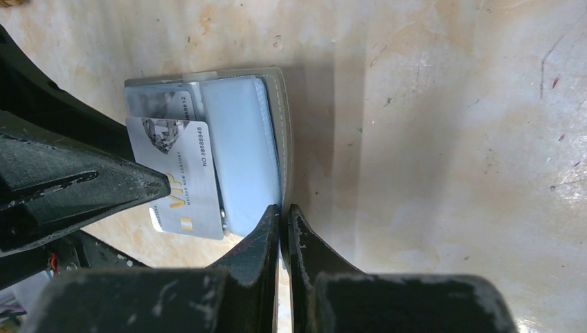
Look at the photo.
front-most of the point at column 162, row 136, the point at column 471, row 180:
point at column 471, row 180
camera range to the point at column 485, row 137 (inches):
4.4
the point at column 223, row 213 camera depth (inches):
7.6
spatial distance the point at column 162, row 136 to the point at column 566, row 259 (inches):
8.0
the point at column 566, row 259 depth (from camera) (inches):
4.3
